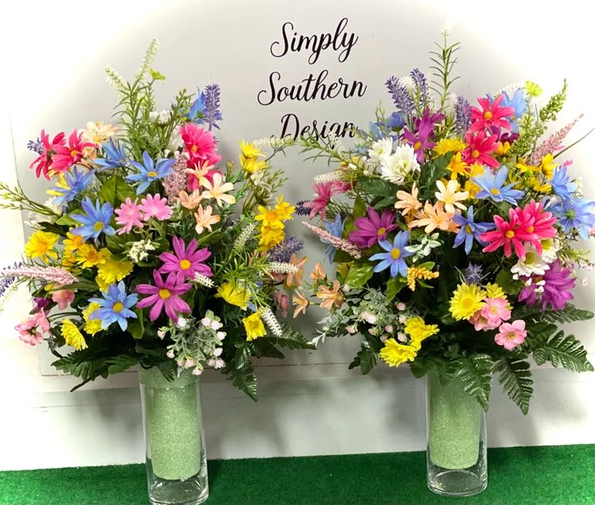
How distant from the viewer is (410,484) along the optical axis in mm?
1334

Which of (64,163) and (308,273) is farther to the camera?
(308,273)

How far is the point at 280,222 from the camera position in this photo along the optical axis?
3.69ft

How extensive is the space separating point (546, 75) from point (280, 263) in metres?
0.71

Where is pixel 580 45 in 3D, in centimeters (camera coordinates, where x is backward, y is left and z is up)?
(-136, -58, 42)

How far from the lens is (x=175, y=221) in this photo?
1065 mm

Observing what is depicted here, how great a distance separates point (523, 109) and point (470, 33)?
11.7 inches

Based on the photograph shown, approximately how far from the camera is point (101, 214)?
1021 mm

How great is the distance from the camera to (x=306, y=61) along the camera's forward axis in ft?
4.41

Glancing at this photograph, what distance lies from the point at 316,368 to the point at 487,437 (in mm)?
406

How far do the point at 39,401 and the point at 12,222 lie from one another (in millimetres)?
393

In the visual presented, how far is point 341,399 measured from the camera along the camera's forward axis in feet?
4.75

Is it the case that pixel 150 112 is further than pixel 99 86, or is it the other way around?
pixel 99 86

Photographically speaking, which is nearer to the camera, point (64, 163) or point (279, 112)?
point (64, 163)

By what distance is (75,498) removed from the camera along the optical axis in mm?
1354

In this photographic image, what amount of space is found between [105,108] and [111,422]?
2.23 ft

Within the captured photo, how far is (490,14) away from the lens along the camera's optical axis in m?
1.35

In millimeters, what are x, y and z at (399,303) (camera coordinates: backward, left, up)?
(-1092, -168, -83)

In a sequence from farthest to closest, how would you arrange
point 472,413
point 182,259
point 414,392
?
point 414,392
point 472,413
point 182,259

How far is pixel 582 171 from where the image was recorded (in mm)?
1392

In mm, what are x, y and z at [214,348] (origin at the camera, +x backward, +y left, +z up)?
(-1088, 137, -158)

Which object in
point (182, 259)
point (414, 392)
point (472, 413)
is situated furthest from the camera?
point (414, 392)

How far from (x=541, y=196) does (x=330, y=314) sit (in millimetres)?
408
